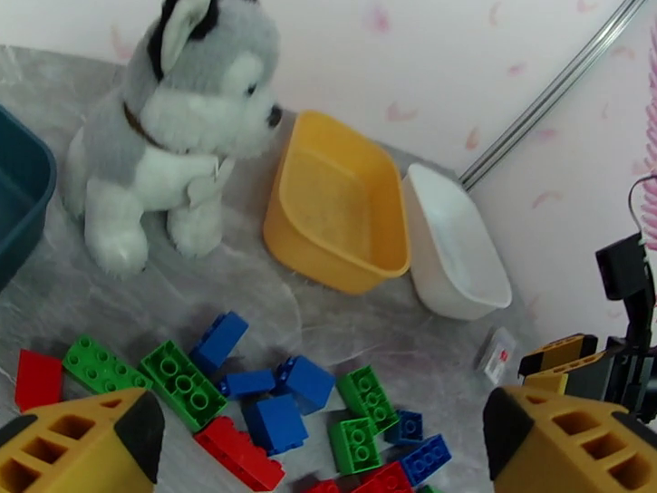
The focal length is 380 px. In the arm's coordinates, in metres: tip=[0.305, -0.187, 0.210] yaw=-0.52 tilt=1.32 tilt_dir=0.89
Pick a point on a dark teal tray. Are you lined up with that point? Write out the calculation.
Dark teal tray: at (14, 167)
Where the gripper would land, going straight down: (171, 467)
Gap right in the image ≈ -0.211 m
Gap up in the image ≈ 0.179 m
Image right, in the arm's axes = (cos(yaw), sin(yaw)) = (cos(-0.52), sin(-0.52)) = (0.868, -0.497)
Image up, in the arm's axes = (-sin(yaw), cos(yaw)) = (0.497, 0.868)
Move = gap right × image right + gap up × image up = -0.211 × (0.868, -0.497) + 0.179 × (0.497, 0.868) = (-0.094, 0.260) m
New position = tip + move = (0.305, -0.187) + (-0.094, 0.260) = (0.211, 0.073) m
Length of the move = √((-0.094)² + 0.260²) = 0.276 m
Lined up (within 0.02 m)? 0.276 ≥ 0.02, so no
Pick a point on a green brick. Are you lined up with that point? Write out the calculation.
Green brick: at (183, 388)
Where the gripper would land, going straight down: (171, 467)
Gap right in the image ≈ -0.002 m
Gap up in the image ≈ 0.062 m
Image right, in the arm's axes = (cos(yaw), sin(yaw)) = (cos(-0.52), sin(-0.52)) = (0.868, -0.497)
Image up, in the arm's axes = (-sin(yaw), cos(yaw)) = (0.497, 0.868)
Move = gap right × image right + gap up × image up = -0.002 × (0.868, -0.497) + 0.062 × (0.497, 0.868) = (0.029, 0.055) m
New position = tip + move = (0.305, -0.187) + (0.029, 0.055) = (0.334, -0.132) m
Length of the move = √(0.029² + 0.055²) = 0.062 m
Lined up (within 0.02 m)? 0.062 ≥ 0.02, so no
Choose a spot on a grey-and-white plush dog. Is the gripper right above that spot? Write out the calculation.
Grey-and-white plush dog: at (194, 107)
Where the gripper would land, going straight down: (171, 467)
Gap right in the image ≈ -0.066 m, after correcting for the viewing angle (in raw pixels, the point is right of the landing spot)
Gap up in the image ≈ 0.158 m
Image right, in the arm's axes = (cos(yaw), sin(yaw)) = (cos(-0.52), sin(-0.52)) = (0.868, -0.497)
Image up, in the arm's axes = (-sin(yaw), cos(yaw)) = (0.497, 0.868)
Move = gap right × image right + gap up × image up = -0.066 × (0.868, -0.497) + 0.158 × (0.497, 0.868) = (0.021, 0.170) m
New position = tip + move = (0.305, -0.187) + (0.021, 0.170) = (0.326, -0.017) m
Length of the move = √(0.021² + 0.170²) = 0.171 m
Lined up (within 0.02 m)? 0.171 ≥ 0.02, so no
